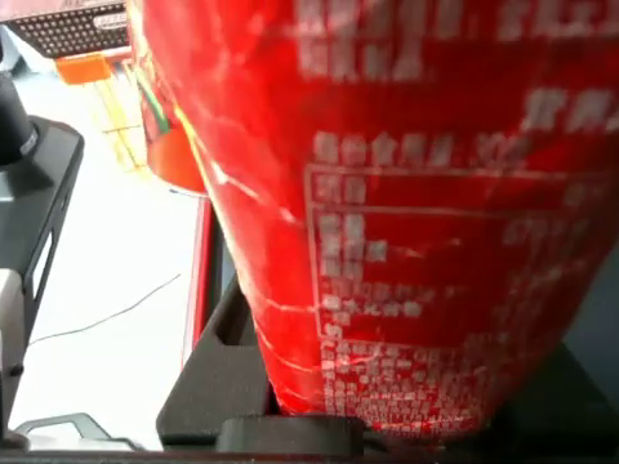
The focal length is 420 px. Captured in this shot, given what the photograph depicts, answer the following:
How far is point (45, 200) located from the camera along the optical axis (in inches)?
17.17

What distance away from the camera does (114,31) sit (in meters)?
0.70

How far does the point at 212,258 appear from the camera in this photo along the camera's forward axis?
0.23 metres

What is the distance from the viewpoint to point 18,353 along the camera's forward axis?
366mm

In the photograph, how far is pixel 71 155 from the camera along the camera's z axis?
49.1cm

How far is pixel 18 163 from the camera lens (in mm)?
440

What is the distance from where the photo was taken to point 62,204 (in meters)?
0.46

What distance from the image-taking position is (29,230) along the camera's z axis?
0.41 metres

